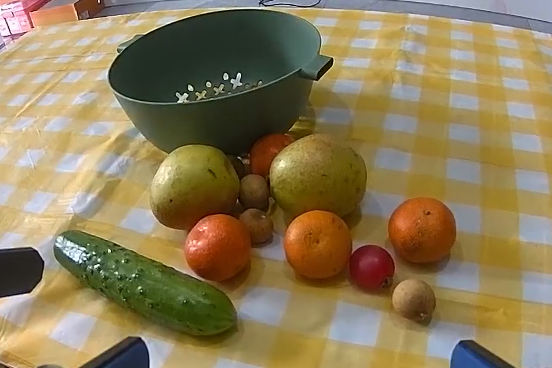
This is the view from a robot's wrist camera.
Operator: To get the small red fruit at 372,268 sliding toward the green colander, which side of it do I hit, left or right, camera view?
Robot: Right.
Operator: Taking x to grow rightward, would the offset dx = x_centre - x_object for the cucumber be positive or negative?
Robot: Positive.
Operator: To set a cup at the far left of the pair in the image, next to which object should it go, the small red fruit at 372,268 or the green colander?
Robot: The green colander.
Operator: Turning the image 90 degrees counterclockwise, in which half would the cucumber land, top or bottom?
Robot: Bottom.
